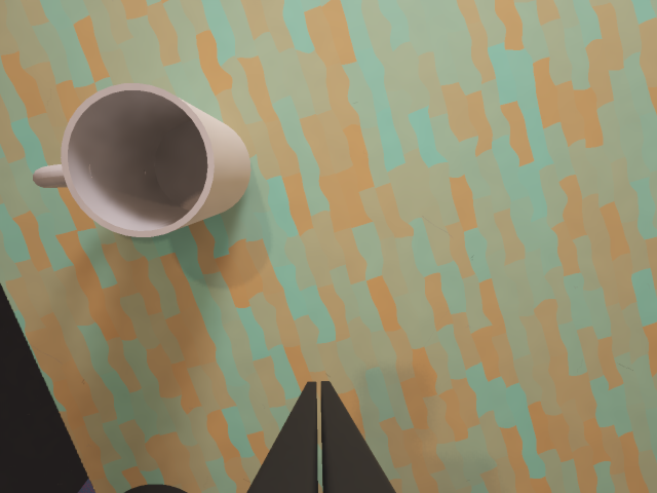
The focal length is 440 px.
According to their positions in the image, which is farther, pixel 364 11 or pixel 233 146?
pixel 364 11

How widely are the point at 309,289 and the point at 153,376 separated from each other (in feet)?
0.447

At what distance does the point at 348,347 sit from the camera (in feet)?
1.099

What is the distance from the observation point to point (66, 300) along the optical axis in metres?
0.324

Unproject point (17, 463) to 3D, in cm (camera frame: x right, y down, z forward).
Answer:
(-50.3, 35.2, 71.5)

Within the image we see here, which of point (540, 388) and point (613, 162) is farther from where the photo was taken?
point (540, 388)

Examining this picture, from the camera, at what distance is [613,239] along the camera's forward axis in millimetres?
327

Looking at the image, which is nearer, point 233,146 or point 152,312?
point 233,146

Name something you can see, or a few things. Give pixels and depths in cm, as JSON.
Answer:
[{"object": "mug", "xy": [148, 161], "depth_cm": 29.5}]

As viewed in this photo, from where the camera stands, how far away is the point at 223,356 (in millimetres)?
334

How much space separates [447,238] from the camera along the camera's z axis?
324mm

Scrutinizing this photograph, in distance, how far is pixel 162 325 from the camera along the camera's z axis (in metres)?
0.329

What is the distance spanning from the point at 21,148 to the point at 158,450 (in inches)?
9.60

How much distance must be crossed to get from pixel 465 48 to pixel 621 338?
0.247 m

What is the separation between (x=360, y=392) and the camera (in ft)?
1.119

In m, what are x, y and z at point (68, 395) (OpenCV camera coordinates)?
(-0.198, 0.113, 0.336)

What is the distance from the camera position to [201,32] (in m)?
0.298

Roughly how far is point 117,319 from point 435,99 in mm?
280
